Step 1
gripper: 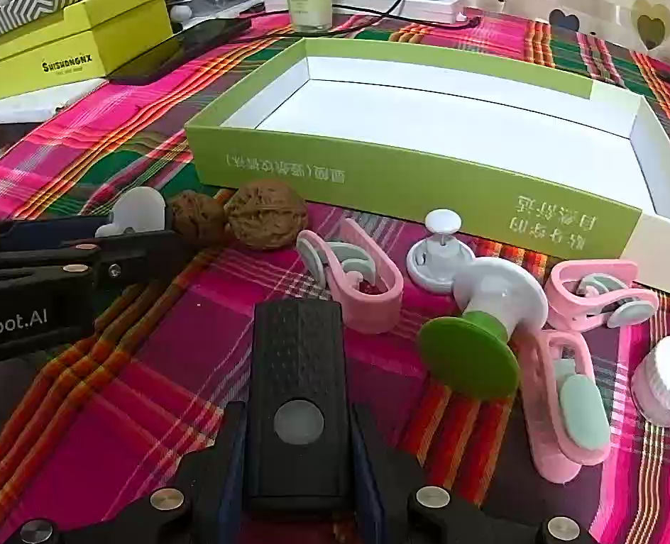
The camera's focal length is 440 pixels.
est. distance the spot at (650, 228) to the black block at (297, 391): 0.147 m
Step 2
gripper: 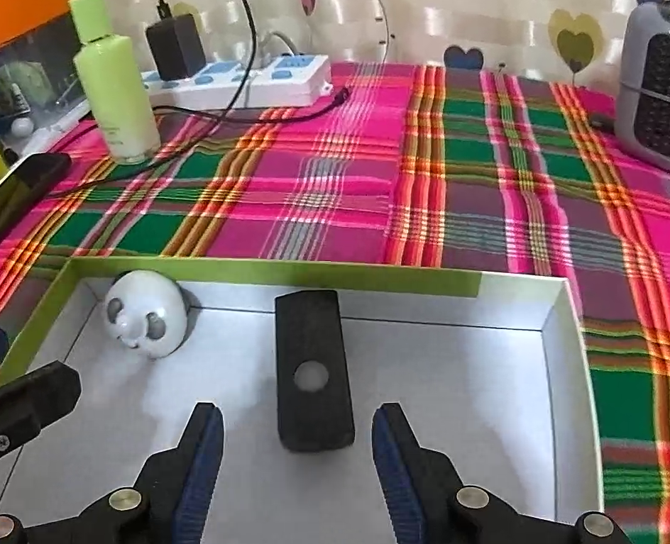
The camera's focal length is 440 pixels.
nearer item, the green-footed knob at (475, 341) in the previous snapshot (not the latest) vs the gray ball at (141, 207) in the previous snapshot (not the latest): the green-footed knob
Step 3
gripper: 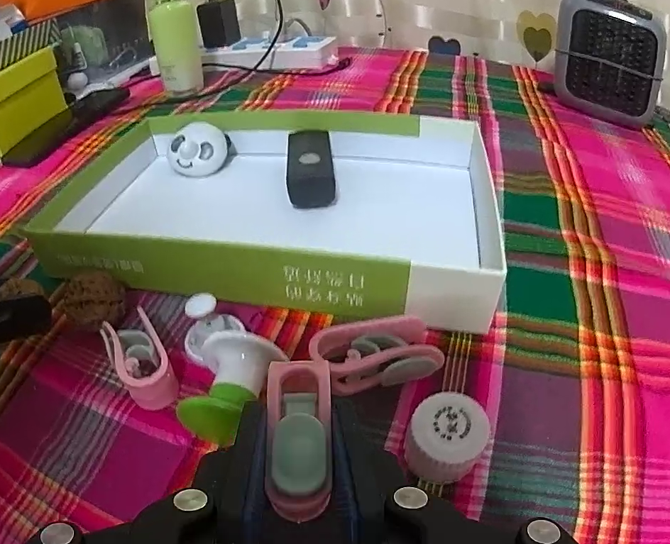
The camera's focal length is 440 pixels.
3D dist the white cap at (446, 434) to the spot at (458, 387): 0.036 m
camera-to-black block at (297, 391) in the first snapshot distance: 0.106 m
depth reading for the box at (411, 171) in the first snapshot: 0.169 m
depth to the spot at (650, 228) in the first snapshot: 0.139 m
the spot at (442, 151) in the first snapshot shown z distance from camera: 0.227 m
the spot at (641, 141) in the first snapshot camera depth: 0.215 m
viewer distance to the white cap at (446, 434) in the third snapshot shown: 0.129 m
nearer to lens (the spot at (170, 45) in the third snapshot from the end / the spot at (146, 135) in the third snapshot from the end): the spot at (146, 135) in the third snapshot from the end
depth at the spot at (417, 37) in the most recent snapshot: 0.544 m
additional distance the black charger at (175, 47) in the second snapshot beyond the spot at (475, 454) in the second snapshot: 0.223 m
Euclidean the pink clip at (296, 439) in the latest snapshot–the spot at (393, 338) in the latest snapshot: 0.069 m
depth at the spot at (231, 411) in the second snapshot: 0.172 m
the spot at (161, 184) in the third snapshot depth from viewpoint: 0.287 m
